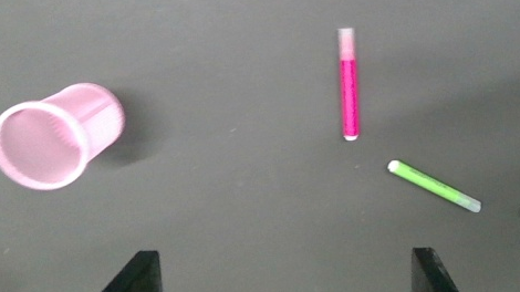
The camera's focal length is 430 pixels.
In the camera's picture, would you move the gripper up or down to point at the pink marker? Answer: up
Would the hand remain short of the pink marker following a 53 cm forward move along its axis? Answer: no
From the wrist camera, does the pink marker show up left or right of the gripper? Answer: right
